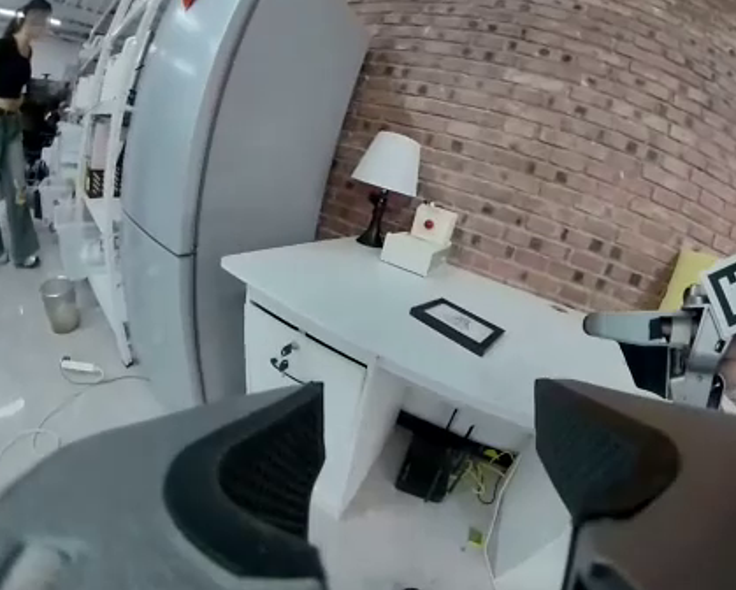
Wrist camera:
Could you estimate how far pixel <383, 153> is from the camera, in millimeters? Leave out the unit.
707
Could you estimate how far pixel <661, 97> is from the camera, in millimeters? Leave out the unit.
364
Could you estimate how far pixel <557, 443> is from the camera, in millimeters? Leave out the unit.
66
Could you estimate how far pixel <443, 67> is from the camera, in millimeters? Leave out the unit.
698
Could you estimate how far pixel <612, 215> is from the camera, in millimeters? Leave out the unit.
577
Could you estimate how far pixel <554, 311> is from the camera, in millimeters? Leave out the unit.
653
